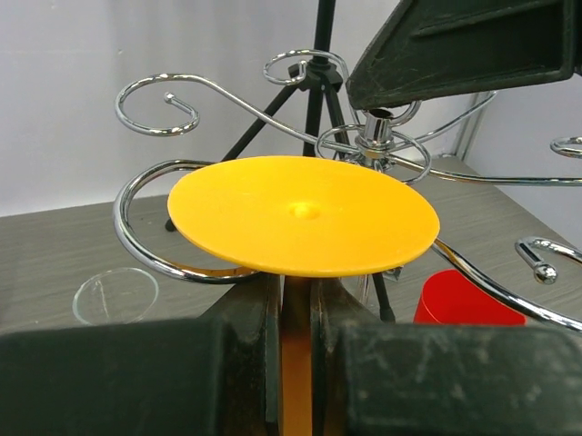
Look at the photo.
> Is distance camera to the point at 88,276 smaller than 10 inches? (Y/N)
N
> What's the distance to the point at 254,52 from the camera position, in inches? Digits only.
24.9
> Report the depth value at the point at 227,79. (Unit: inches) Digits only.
25.3
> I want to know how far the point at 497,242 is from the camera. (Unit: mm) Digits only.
655
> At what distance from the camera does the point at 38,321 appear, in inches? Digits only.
18.8
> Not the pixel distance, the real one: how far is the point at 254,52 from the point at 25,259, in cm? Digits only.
45.2
